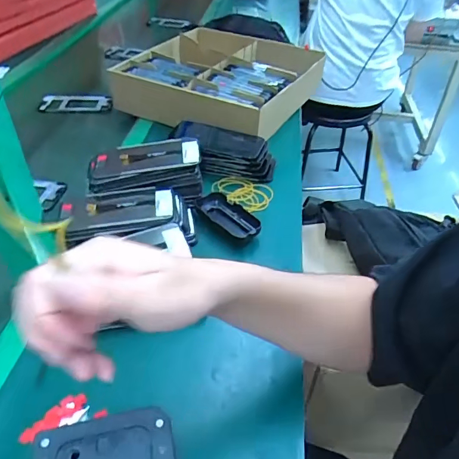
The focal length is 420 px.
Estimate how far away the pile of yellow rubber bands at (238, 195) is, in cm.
68.7
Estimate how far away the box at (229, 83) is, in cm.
93.4
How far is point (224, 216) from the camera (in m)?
0.617
